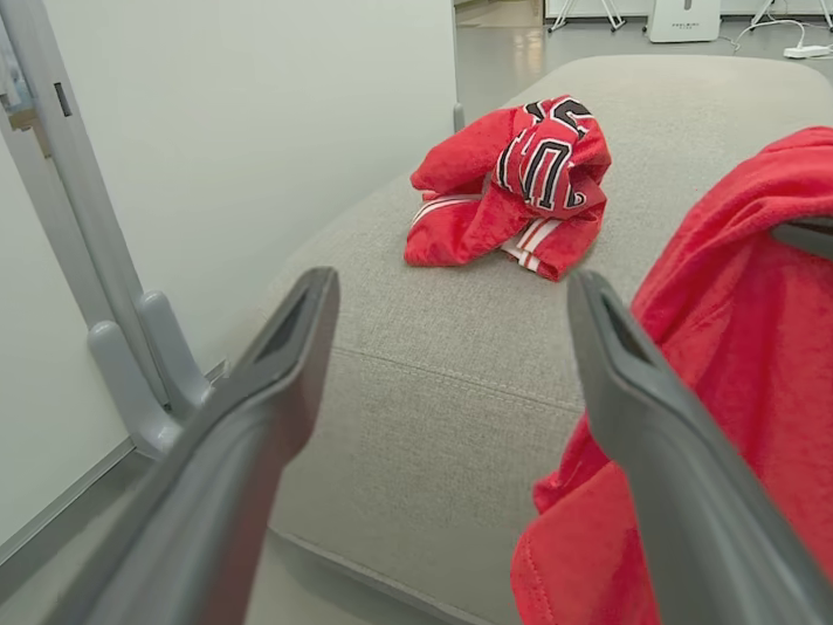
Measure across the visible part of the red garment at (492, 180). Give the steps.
Real size ≈ 14.8 cm
Edge pixels: (414, 172), (601, 192)
Size in the image = √((601 - 414)² + (192 - 172)²) = 188 px
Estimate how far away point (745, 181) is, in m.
0.193
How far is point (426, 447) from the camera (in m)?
0.382
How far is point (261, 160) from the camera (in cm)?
81.1
